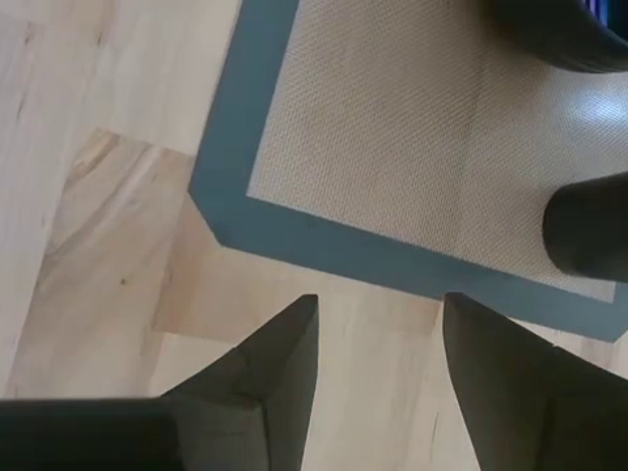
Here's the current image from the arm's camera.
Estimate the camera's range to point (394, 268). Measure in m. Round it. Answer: Relative to the camera, point (394, 268) sits at a depth of 0.22 m.
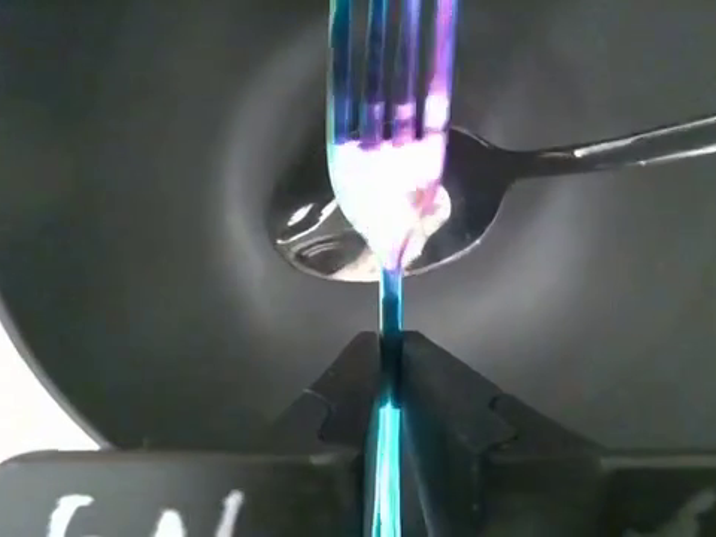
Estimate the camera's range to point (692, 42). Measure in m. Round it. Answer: Relative to the camera, point (692, 42) sits at a depth of 0.12 m.
